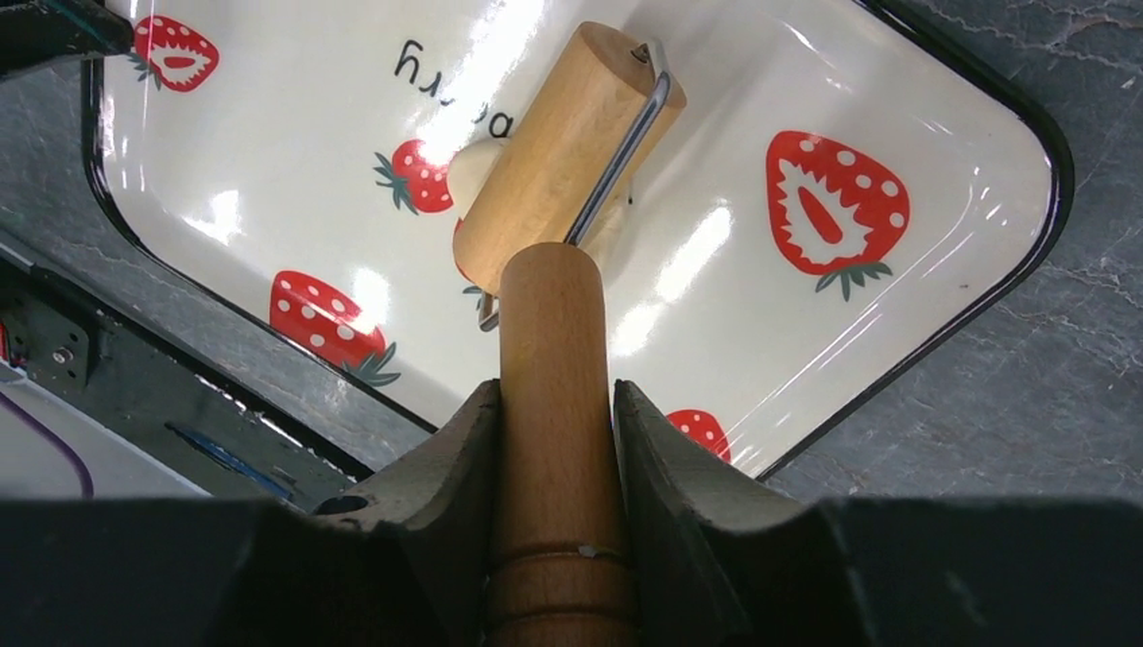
Based on the photo, the length of the cylinder at [597, 88] is estimated at 10 cm.
Of the pair the tray at [851, 194] and the cylinder at [597, 88], the one farther out is the tray.
The estimated distance from the cylinder at [597, 88] to the tray at [851, 194] is 10 cm.
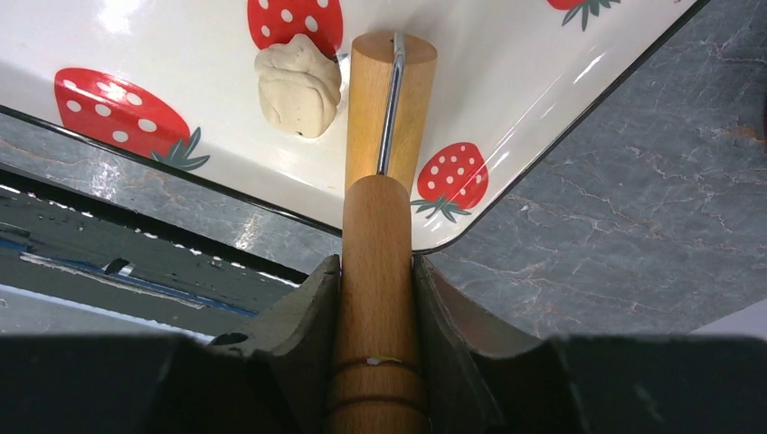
Of the pair the roller and the thin metal rod, the one farther out is the thin metal rod.
The estimated distance from the thin metal rod at [398, 68] to the dough at [299, 76] is 5 cm.
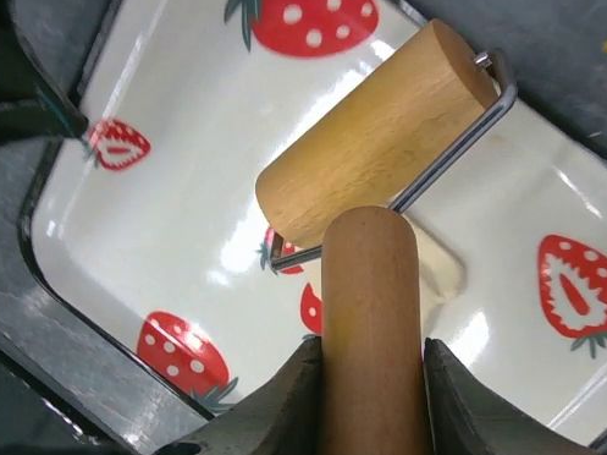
Of the pair the tray and the cylinder at [368, 147], the one farther out is the tray.
The estimated distance from the cylinder at [368, 147] to the tray at [573, 284] is 15 cm.
